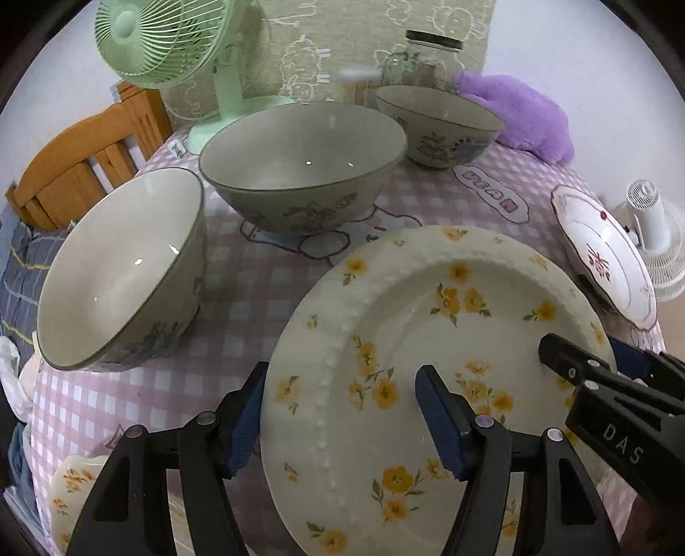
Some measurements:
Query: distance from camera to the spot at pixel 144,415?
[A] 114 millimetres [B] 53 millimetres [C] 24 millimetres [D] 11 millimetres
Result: A
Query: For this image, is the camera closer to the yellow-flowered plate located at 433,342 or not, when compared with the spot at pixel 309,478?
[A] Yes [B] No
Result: B
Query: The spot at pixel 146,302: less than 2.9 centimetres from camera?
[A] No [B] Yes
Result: A
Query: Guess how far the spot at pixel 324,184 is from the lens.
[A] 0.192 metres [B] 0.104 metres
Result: B
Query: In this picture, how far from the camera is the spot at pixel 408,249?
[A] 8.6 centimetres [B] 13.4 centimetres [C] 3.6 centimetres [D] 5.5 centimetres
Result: B
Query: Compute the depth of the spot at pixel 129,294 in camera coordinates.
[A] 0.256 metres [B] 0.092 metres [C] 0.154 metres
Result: C
